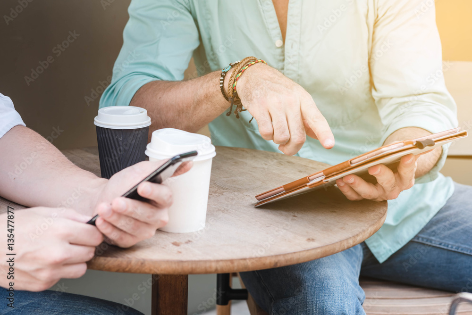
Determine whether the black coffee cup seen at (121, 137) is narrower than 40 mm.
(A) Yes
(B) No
(B)

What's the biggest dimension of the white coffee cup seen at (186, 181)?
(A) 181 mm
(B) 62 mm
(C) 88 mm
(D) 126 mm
(D)

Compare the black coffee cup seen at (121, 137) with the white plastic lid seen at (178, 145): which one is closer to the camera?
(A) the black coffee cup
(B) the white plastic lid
(B)

